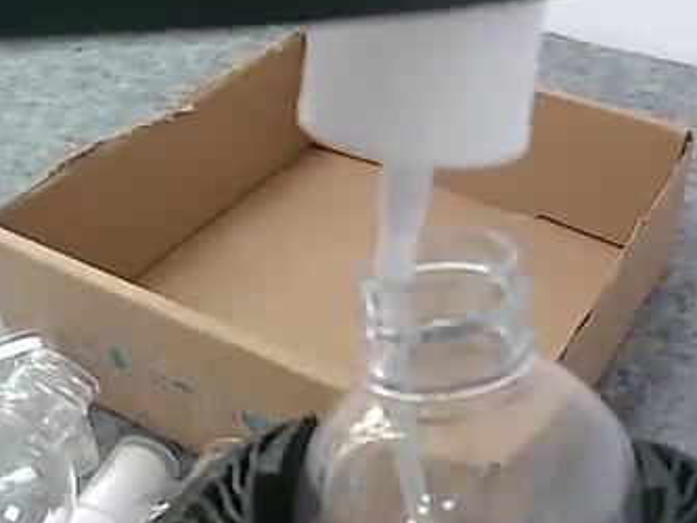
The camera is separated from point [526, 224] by 36.1 cm.
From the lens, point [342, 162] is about 40.1 cm away.
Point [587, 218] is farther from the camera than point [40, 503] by 8.4 cm.
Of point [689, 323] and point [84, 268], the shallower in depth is point [84, 268].
